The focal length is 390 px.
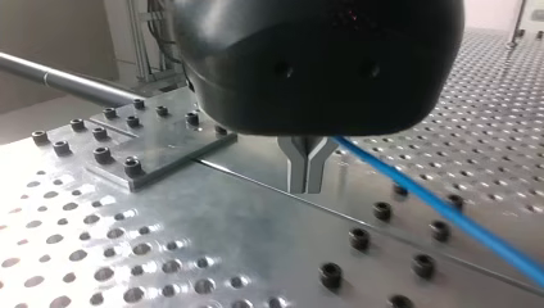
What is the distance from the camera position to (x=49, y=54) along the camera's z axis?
89.16 inches

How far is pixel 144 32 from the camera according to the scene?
2070 mm

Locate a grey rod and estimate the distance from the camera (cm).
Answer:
(63, 80), 52.3 cm

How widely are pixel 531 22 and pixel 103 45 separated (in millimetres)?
2333

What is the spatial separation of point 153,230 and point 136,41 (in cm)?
201.5

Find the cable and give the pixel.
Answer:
[449, 214]

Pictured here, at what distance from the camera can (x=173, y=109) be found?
349 mm

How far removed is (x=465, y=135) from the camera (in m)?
0.31

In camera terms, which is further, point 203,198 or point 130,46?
point 130,46

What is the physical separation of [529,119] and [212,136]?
10.67 inches

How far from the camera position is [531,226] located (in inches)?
8.09

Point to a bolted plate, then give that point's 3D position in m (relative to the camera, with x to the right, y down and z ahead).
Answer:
(154,150), at (-0.083, -0.011, 0.267)

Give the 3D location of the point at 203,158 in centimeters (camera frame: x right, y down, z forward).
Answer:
(-5.0, -0.5, 26.7)

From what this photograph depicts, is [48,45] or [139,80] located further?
[48,45]

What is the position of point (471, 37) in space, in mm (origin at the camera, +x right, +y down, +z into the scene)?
(327, -216, 657)

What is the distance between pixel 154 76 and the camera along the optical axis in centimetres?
208.4

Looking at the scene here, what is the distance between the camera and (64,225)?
20.1cm

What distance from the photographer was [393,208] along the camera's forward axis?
21.9 cm

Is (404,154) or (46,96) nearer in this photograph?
(404,154)

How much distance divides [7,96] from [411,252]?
8.283 feet
